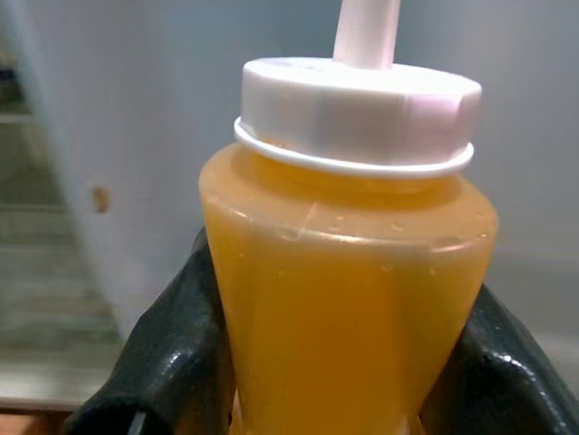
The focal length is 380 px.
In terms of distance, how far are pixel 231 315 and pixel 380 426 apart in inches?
1.25

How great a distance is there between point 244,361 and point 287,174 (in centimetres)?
3.2

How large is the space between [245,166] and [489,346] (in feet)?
0.15

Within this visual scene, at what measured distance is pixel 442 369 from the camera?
0.06 m

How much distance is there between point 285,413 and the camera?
0.06 meters

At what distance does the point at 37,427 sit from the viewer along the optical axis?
0.58 metres

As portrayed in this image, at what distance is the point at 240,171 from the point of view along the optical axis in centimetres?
6.3

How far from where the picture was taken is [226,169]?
6.4 centimetres

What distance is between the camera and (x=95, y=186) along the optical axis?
189 millimetres

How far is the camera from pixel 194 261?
0.07 meters

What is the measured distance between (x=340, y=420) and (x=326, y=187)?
3.9 cm

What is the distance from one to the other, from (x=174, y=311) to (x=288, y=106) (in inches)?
1.40

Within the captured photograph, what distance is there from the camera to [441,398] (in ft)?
0.20

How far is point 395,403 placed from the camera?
6.2cm

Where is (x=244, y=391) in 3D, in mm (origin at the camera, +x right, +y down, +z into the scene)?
(-8, 31, 66)

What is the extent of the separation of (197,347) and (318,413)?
24mm

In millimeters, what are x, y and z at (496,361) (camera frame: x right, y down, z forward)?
(30, 21, 55)

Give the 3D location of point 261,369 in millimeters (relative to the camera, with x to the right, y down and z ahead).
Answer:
(-5, 25, 62)
